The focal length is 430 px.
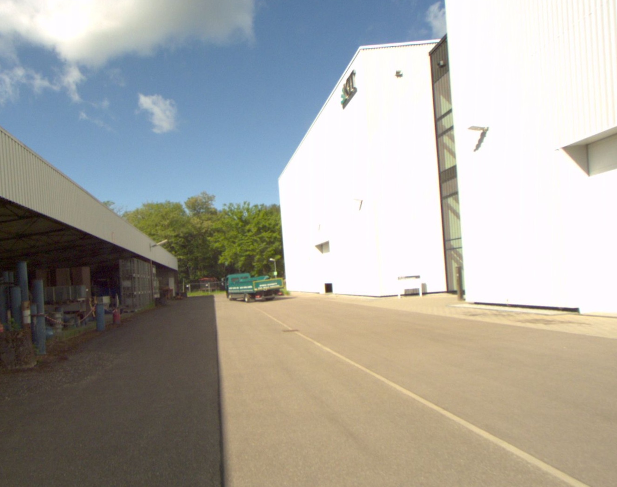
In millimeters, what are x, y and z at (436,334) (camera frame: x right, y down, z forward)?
(3121, 2390, 11966)

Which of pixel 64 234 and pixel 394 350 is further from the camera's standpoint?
pixel 64 234

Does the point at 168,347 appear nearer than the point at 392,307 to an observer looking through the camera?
Yes

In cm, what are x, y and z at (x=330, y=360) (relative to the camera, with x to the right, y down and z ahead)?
(38, 253, 939)

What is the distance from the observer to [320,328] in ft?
48.9

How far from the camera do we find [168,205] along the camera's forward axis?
221 feet

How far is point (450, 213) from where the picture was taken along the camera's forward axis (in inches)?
1062

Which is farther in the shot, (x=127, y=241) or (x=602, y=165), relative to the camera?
(x=127, y=241)

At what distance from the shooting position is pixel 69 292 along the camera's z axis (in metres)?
16.7

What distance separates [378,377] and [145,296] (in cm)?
2411

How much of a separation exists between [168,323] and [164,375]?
11131 millimetres

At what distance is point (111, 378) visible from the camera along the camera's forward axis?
712cm

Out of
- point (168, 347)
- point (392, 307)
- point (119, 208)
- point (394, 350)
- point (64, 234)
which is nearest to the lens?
point (394, 350)

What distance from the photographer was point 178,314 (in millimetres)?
23276

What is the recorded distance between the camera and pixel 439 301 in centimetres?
2226

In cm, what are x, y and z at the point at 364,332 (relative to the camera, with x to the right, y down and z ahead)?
(150, 268, 1324)

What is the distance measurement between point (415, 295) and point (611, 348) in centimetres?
1742

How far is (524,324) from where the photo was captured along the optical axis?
12657mm

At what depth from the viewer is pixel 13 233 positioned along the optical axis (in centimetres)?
2014

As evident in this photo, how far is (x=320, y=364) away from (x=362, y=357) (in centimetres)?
108

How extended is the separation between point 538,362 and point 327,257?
30761 mm

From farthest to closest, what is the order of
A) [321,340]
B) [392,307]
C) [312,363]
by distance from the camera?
1. [392,307]
2. [321,340]
3. [312,363]

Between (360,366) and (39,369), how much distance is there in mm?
6572
